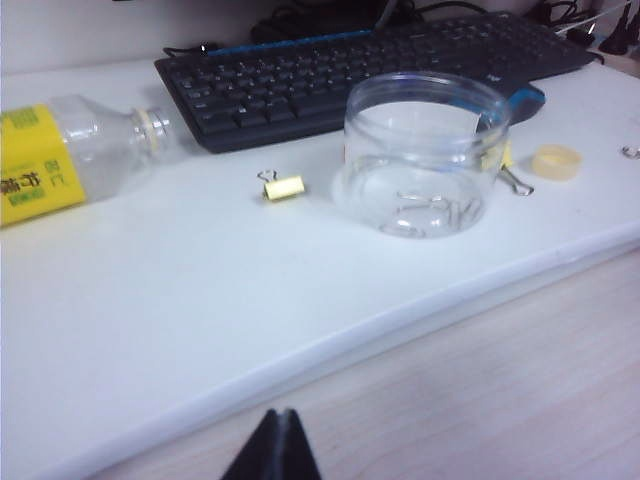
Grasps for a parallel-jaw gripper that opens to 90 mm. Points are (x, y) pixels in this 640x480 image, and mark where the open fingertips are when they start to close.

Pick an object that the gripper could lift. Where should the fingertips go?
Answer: [[517, 155], [593, 174]]

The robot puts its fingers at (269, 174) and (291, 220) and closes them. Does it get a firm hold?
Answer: Yes

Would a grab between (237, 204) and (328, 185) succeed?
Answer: No

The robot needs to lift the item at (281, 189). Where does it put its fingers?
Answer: [[256, 200], [311, 191]]

